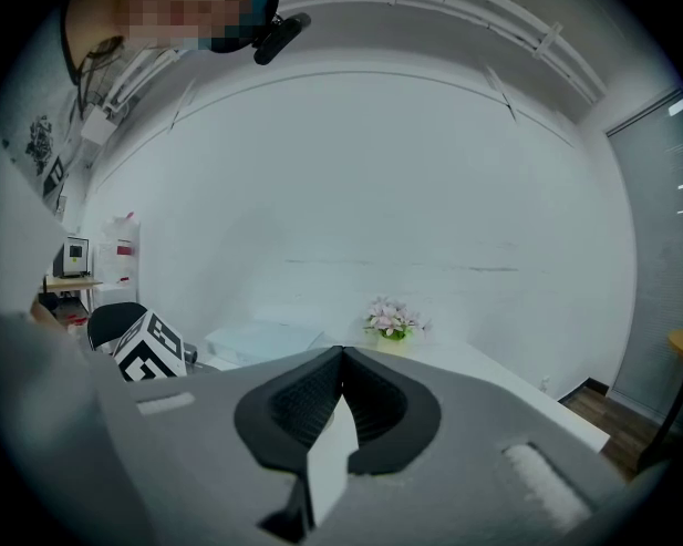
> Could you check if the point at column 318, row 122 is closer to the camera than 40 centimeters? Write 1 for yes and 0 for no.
0
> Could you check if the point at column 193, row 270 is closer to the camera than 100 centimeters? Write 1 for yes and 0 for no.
1
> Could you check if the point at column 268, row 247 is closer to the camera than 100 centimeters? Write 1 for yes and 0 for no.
1
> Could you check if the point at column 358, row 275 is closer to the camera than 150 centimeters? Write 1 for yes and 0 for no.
1
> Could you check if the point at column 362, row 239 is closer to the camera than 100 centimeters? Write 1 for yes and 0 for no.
1
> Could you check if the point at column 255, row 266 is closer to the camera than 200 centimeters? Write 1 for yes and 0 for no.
1
